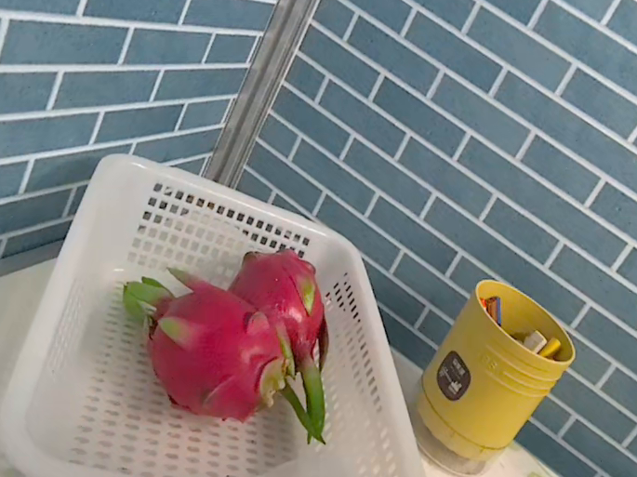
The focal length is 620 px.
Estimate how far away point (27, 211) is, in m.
0.562
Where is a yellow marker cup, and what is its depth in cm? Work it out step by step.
Position in the image: (483, 386)
Endpoints: (437, 350), (531, 413)
Span in the image = sqrt((531 - 437)^2 + (413 - 350)^2) = 113 px
Actual span: about 10.4 cm
Depth = focal length * actual span / span in the image = 620 * 10.4 / 113 = 57.1 cm
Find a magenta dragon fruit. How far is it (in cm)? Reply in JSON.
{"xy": [222, 358], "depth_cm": 46.3}
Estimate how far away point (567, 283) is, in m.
0.727
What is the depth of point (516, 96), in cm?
70.5
